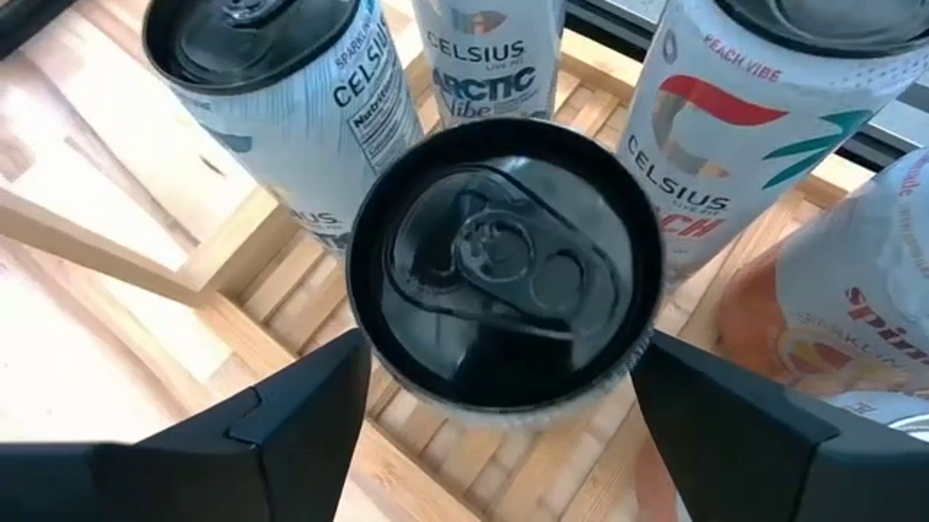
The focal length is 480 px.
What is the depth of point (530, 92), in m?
0.19
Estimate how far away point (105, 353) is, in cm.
25.8
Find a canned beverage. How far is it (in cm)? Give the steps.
Location: (500, 261)
Opposite edges: (347, 271), (661, 271)
Size in pixels = 661 - 347 = 314 px
True size ≈ 5.6 cm
Distance from the camera = focal length × true size / size in pixels = 480 × 5.6 / 314 = 8.6 cm
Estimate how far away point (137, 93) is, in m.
0.32
